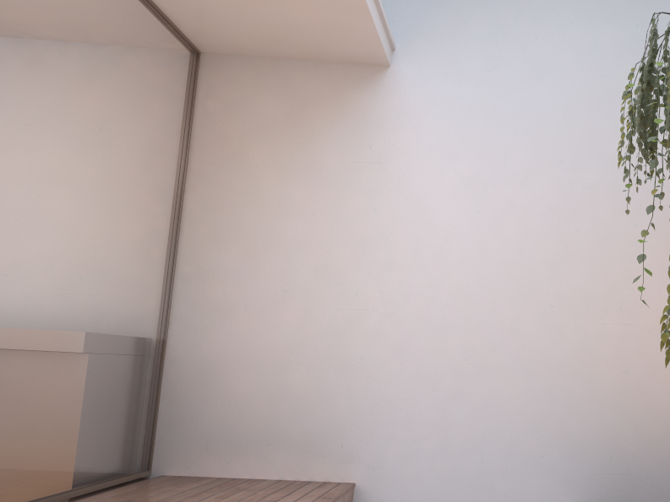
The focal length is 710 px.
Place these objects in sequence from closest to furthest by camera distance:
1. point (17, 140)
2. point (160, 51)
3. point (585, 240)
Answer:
point (17, 140) < point (585, 240) < point (160, 51)

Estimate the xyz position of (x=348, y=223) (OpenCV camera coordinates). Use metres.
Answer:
(0.08, -0.16, 4.36)

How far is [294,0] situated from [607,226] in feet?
6.80

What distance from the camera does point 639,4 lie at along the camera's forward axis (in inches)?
165

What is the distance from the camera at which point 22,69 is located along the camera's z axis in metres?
3.28

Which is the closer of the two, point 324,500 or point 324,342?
point 324,500

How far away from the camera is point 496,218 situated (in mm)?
4168

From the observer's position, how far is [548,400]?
12.9 ft

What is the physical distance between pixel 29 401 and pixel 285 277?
144 centimetres

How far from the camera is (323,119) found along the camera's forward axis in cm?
450

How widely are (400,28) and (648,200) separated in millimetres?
1836

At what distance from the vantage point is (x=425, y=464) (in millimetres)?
4019

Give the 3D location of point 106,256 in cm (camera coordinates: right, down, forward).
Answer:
(-104, 4, 389)

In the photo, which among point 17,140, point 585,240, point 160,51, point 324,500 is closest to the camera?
point 17,140

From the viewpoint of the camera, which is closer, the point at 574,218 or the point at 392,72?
the point at 574,218

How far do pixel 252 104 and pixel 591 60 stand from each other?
204cm

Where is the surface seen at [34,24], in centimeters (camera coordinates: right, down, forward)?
(-113, -87, 334)

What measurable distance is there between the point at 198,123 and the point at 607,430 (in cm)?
302

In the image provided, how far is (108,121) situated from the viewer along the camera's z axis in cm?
386

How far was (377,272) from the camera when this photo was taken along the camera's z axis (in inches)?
168

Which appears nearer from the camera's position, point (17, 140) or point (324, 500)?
point (17, 140)

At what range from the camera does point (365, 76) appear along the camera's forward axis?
4.49 m

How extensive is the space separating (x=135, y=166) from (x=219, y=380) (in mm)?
1238
